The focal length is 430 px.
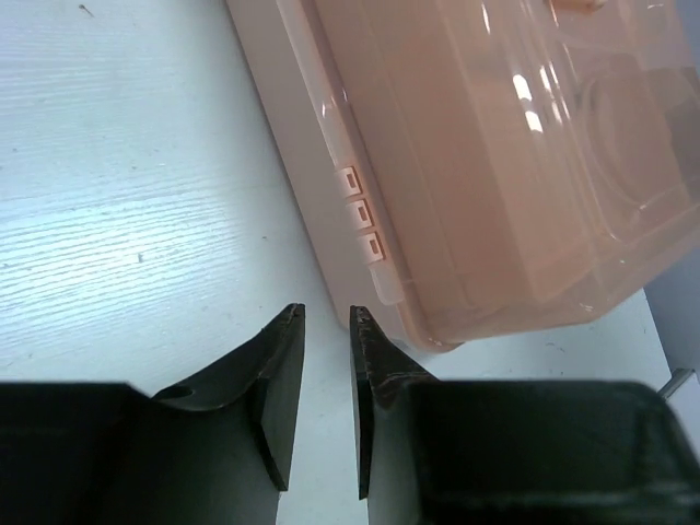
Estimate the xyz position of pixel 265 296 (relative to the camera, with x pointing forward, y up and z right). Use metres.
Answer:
(0.325, -0.023, -0.058)

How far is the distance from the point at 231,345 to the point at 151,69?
11.17 inches

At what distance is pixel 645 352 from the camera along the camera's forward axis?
581 millimetres

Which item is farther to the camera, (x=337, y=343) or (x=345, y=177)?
(x=337, y=343)

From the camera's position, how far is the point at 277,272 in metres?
0.333

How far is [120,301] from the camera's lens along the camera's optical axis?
0.277 metres

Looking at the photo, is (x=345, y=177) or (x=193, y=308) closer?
(x=345, y=177)

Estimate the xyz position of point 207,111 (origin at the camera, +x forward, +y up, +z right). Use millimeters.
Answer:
(324, 118, -102)

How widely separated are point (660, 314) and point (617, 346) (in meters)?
0.154

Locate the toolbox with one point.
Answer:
(492, 164)

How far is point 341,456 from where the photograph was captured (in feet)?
1.100

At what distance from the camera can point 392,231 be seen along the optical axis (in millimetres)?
244

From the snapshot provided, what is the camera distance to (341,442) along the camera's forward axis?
337 mm

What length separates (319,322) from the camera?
34.3 cm

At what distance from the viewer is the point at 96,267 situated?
0.273 meters

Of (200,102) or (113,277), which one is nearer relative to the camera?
(113,277)

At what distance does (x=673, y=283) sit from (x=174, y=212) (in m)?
0.674

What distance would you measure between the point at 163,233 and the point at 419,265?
0.177 meters
